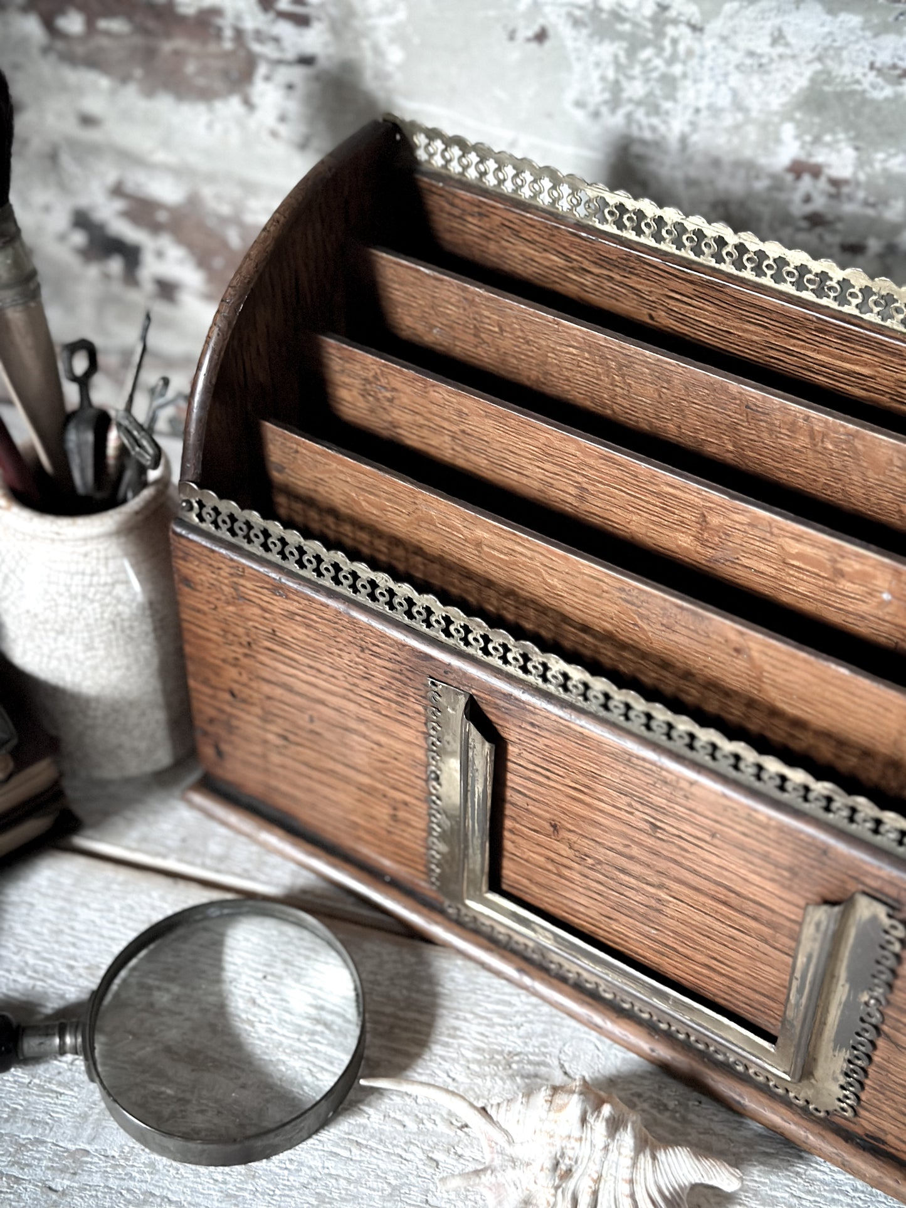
The true width of the magnifying glass lens is 78mm.
The physical width of the magnifying glass metal rim comes out to 77mm.
